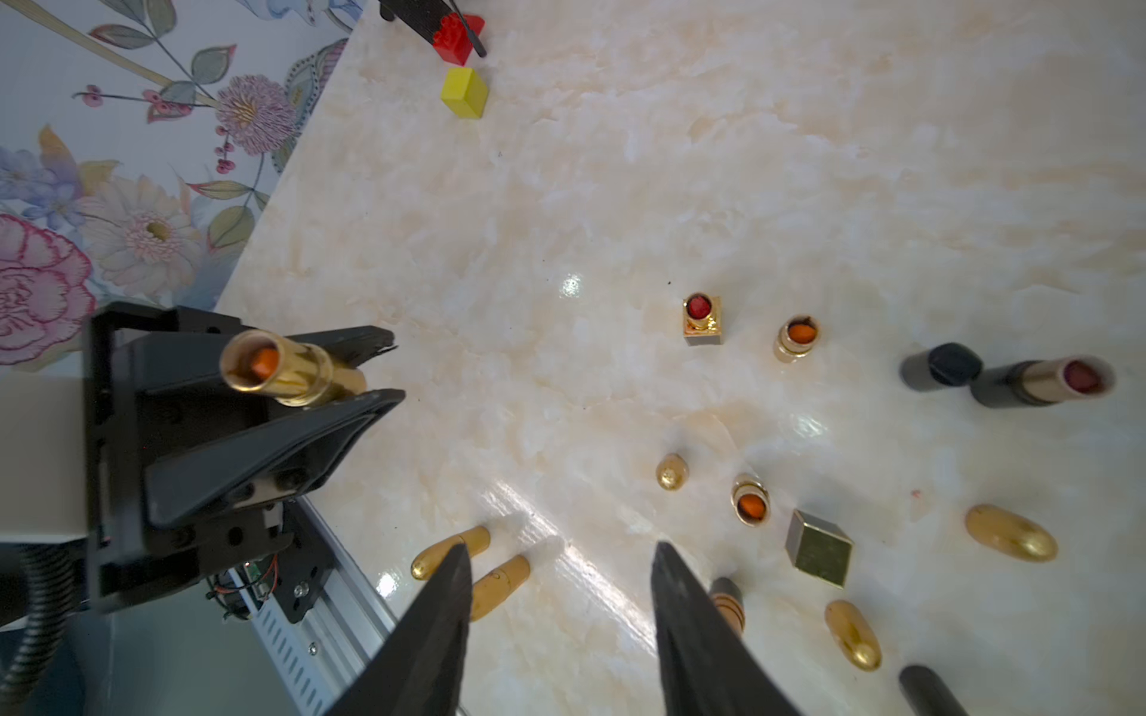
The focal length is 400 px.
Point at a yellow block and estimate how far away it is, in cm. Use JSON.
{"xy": [463, 90], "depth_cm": 36.8}
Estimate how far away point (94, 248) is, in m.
0.455
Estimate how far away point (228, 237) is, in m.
0.551
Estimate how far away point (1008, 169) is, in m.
0.228
